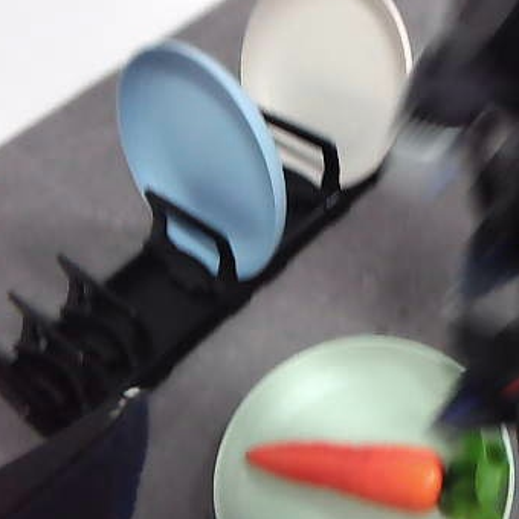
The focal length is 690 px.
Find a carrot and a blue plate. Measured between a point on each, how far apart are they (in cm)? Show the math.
Carrot: pixel (396, 475), depth ≈ 45.0 cm
Blue plate: pixel (196, 139), depth ≈ 58.5 cm
Difference across the image ≈ 28.9 cm
Depth difference = 58.5 - 45.0 = 13.5 cm
Straight-line distance = √(difference across the image² + depth difference²) = √(28.9² + 13.5²) = 31.9 cm
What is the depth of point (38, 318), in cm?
53.3
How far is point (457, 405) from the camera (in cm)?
33.7
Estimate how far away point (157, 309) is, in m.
0.60
